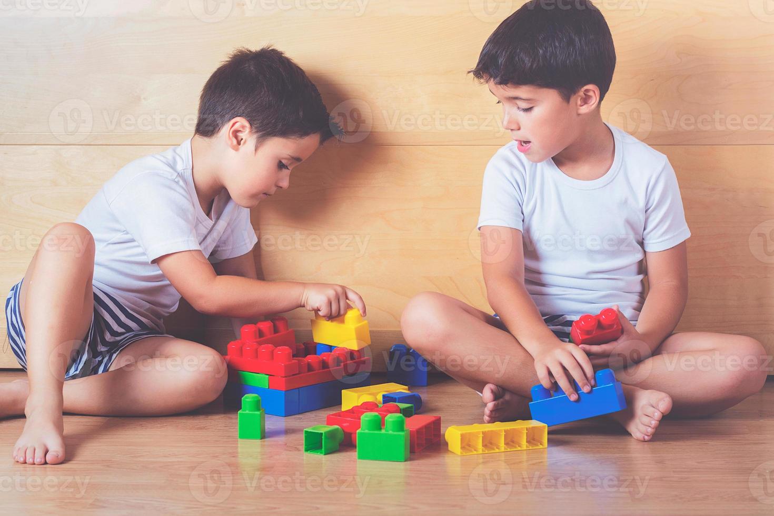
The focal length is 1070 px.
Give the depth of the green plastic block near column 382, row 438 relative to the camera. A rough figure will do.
127 centimetres from the camera.
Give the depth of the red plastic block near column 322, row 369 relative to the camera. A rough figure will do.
152 centimetres from the camera.
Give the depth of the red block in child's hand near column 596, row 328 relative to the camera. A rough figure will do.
136 centimetres from the camera.
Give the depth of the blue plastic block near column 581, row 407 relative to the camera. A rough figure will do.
133 centimetres from the camera.
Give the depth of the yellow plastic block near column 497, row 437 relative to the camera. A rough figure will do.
131 centimetres from the camera.
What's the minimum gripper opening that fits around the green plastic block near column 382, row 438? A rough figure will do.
6 centimetres wide.
